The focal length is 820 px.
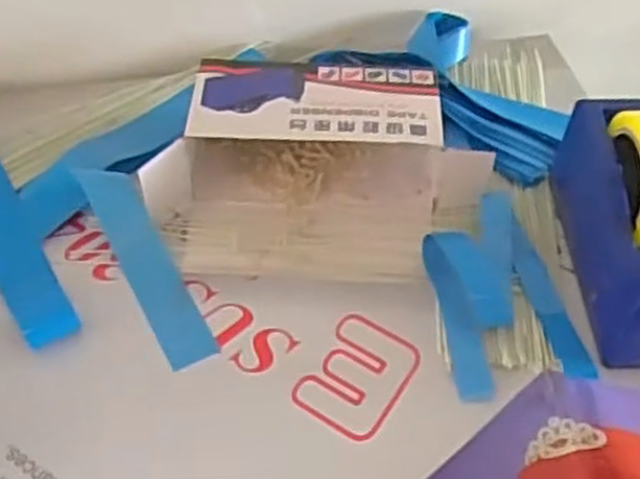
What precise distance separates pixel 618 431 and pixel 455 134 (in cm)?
30.0

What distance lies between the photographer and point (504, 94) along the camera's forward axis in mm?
803

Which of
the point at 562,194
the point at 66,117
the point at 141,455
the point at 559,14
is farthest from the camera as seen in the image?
the point at 559,14

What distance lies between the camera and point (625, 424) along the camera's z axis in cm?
57.0

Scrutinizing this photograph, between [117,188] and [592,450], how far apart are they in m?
0.411

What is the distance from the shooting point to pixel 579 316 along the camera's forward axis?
63.5 centimetres

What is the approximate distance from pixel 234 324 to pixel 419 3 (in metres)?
0.467

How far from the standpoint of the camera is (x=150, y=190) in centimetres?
65.9

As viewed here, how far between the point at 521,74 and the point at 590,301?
0.938 ft

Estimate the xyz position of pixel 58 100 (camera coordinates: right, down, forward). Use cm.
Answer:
(-25.8, -13.8, 81.6)

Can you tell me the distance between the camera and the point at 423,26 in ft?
2.715

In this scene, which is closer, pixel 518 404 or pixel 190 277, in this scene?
pixel 518 404

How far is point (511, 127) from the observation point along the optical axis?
2.496ft

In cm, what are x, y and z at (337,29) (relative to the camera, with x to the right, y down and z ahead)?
(1.9, -22.6, 88.3)

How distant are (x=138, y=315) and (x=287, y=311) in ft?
0.377

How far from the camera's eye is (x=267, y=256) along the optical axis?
67.4 centimetres

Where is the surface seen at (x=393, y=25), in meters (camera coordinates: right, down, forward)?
(0.080, -0.233, 0.890)

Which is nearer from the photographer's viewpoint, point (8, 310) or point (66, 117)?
point (8, 310)

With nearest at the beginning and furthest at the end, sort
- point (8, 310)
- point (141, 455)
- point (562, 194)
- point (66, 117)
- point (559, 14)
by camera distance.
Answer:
point (141, 455) < point (8, 310) < point (562, 194) < point (66, 117) < point (559, 14)

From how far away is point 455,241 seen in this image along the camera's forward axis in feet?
2.118

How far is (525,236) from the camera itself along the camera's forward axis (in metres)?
0.672

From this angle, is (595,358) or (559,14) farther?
(559,14)

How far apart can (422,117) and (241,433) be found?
290mm
